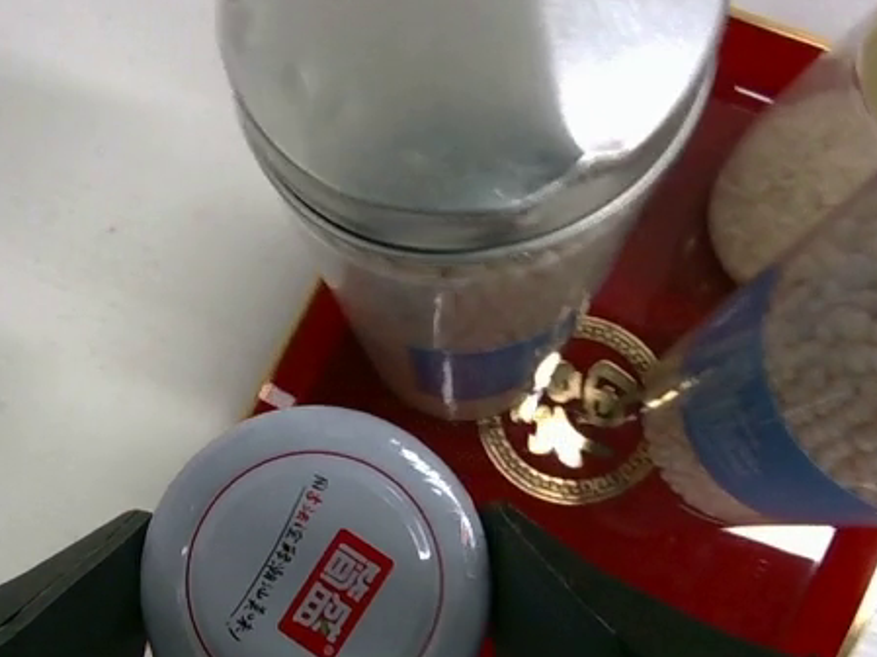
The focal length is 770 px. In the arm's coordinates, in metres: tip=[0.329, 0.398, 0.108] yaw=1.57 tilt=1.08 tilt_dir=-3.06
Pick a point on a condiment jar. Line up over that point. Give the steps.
Condiment jar: pixel (872, 94)
Spot straight below the gripper: (317, 524)
Gap right in the image ≈ 0.110 m
Gap up in the image ≈ 0.078 m
Image right, in the arm's axes = (cos(yaw), sin(yaw)) = (cos(1.57), sin(1.57)) = (0.001, 1.000)
Image up, in the arm's axes = (-sin(yaw), cos(yaw)) = (-1.000, 0.001)
Move = gap right * image right + gap up * image up = 0.110 * (0.001, 1.000) + 0.078 * (-1.000, 0.001) = (-0.078, 0.110) m
Goal = tip + move = (0.329, 0.398) + (-0.078, 0.110) = (0.251, 0.508) m
Length of the move = sqrt((-0.078)^2 + 0.110^2) = 0.135 m
Lined up already (within 0.02 m)? 0.135 >= 0.02, so no
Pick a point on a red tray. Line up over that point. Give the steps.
Red tray: pixel (588, 487)
Spot straight below the gripper: (317, 524)
Gap right in the image ≈ 0.064 m
Gap up in the image ≈ 0.015 m
Image right, in the arm's axes = (cos(yaw), sin(yaw)) = (cos(1.57), sin(1.57)) = (0.001, 1.000)
Image up, in the arm's axes = (-sin(yaw), cos(yaw)) = (-1.000, 0.001)
Move = gap right * image right + gap up * image up = 0.064 * (0.001, 1.000) + 0.015 * (-1.000, 0.001) = (-0.015, 0.064) m
Goal = tip + move = (0.329, 0.398) + (-0.015, 0.064) = (0.314, 0.462) m
Length of the move = sqrt((-0.015)^2 + 0.064^2) = 0.066 m
Lined up already (within 0.02 m)? 0.066 >= 0.02, so no
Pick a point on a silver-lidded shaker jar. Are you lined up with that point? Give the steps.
Silver-lidded shaker jar: pixel (811, 407)
Spot straight below the gripper: (317, 524)
Gap right in the image ≈ 0.083 m
Gap up in the image ≈ 0.014 m
Image right, in the arm's axes = (cos(yaw), sin(yaw)) = (cos(1.57), sin(1.57)) = (0.001, 1.000)
Image up, in the arm's axes = (-sin(yaw), cos(yaw)) = (-1.000, 0.001)
Move = gap right * image right + gap up * image up = 0.083 * (0.001, 1.000) + 0.014 * (-1.000, 0.001) = (-0.014, 0.083) m
Goal = tip + move = (0.329, 0.398) + (-0.014, 0.083) = (0.315, 0.481) m
Length of the move = sqrt((-0.014)^2 + 0.083^2) = 0.084 m
Lined up (within 0.02 m)? 0.084 >= 0.02, so no
